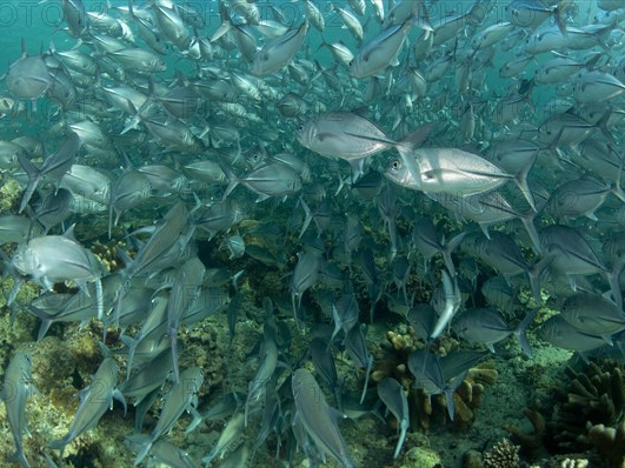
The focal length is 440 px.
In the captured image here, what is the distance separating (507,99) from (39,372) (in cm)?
643

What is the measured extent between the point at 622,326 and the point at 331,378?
2.33 m

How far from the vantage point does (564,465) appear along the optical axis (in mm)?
3304

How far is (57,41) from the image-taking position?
5068 centimetres

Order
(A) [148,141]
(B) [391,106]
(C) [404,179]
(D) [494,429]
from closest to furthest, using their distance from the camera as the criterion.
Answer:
(C) [404,179] < (D) [494,429] < (A) [148,141] < (B) [391,106]

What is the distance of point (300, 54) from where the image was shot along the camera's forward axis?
14.8 metres

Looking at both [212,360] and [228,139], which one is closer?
[212,360]

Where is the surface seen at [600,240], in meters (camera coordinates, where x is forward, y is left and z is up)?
(5.15, -3.26, -0.07)

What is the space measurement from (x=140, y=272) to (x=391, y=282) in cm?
325

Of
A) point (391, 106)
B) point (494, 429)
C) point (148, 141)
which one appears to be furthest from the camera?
point (391, 106)

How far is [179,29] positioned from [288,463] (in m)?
5.75

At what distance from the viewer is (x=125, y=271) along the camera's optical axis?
3.12m

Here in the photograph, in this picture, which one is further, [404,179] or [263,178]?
[263,178]

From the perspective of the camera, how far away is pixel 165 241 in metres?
3.13

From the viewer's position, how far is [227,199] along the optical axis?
484 cm

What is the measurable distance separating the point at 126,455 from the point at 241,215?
2.61 m

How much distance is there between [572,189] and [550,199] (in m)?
0.20

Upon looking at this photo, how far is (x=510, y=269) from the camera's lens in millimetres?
4090

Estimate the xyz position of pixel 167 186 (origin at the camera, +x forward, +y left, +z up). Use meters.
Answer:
(4.93, 1.63, 0.53)

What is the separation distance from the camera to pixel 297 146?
10618 mm

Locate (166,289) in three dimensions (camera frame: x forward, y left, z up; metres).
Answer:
(3.88, 1.29, -0.49)

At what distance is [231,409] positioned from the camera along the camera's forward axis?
359cm

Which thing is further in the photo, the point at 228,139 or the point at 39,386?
the point at 228,139
